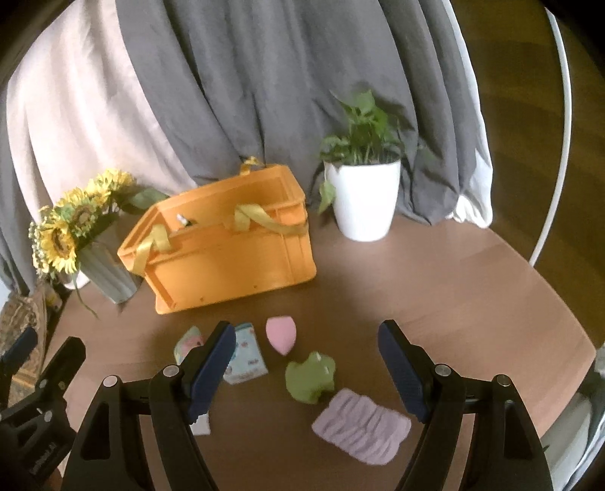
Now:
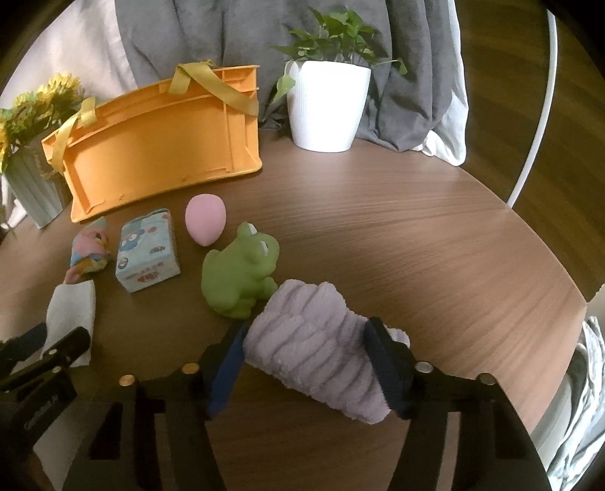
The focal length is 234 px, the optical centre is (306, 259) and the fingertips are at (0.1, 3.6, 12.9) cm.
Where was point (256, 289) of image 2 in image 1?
[322, 389]
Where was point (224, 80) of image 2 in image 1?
[278, 215]
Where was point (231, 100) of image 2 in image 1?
[287, 232]
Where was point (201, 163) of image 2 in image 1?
[267, 276]
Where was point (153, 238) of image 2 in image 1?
[247, 352]
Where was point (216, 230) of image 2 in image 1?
[291, 343]
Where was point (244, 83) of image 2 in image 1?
[295, 212]
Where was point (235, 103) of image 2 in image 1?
[289, 232]
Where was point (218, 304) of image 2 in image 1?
[299, 399]
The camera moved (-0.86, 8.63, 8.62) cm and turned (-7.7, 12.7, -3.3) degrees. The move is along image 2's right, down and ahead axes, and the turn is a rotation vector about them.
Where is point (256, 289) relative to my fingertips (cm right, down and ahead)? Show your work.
Match in image 1: (322, 389)
Lens distortion: too large to triangulate
Depth by eye ~ 14.2 cm
Right of the camera = (x - centre x) * depth / focal length = (256 - 306) * 14.2 / 234 = -3.0 cm
Down from the camera = (y - centre y) * depth / focal length = (289 - 259) * 14.2 / 234 = 1.8 cm
From the fingertips = (right, down, depth) - fingertips = (-3.0, 1.8, 14.2) - (0.1, 3.6, 12.9) = (-3.1, -1.8, 1.3) cm
Between the fingers? no
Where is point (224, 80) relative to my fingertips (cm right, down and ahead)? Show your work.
Match in image 1: (278, 215)
Lens distortion: too large to triangulate
Depth by eye ~ 17.0 cm
Right of the camera ~ -8.1 cm
Down from the camera ~ -17.8 cm
From the fingertips = (right, down, depth) - fingertips = (-8.1, -17.8, 17.0) - (0.1, 3.6, 12.9) = (-8.2, -21.4, 4.1) cm
Between the fingers? no
